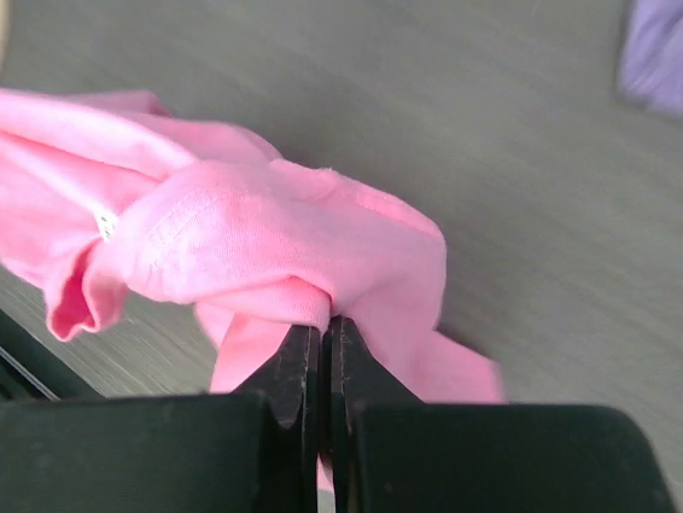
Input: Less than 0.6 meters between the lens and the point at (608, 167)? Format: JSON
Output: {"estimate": true}
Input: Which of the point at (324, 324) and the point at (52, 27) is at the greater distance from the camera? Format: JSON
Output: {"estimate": "point at (52, 27)"}
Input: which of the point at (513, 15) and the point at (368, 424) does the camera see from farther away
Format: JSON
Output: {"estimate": "point at (513, 15)"}
